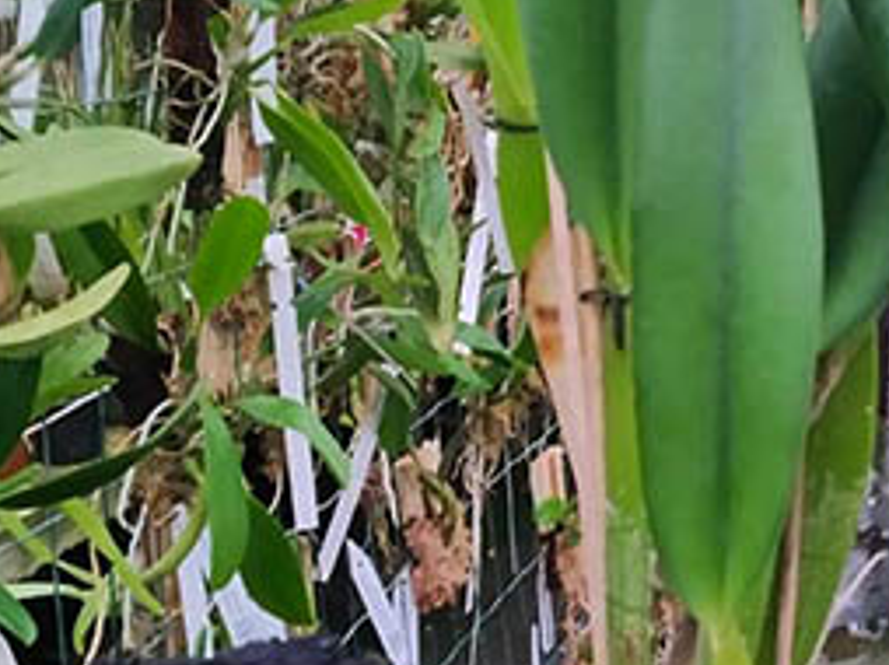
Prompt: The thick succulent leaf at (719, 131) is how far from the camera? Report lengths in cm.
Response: About 70.3 cm

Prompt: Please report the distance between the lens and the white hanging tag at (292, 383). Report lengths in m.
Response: About 1.115 m

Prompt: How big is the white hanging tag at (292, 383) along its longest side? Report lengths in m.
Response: About 0.132 m

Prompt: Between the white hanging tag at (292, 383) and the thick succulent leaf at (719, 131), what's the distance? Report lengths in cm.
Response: About 45.9 cm

